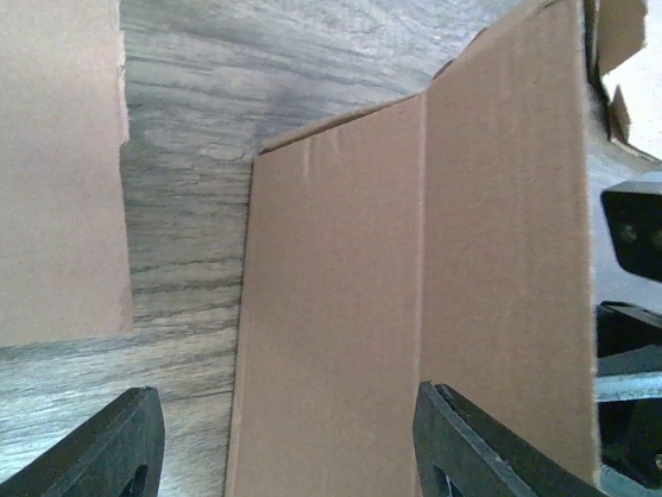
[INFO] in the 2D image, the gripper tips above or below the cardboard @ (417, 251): Below.
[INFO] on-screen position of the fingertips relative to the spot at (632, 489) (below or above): Above.
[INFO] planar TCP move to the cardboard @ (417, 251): Right by 0.04 metres; up by 0.01 metres.
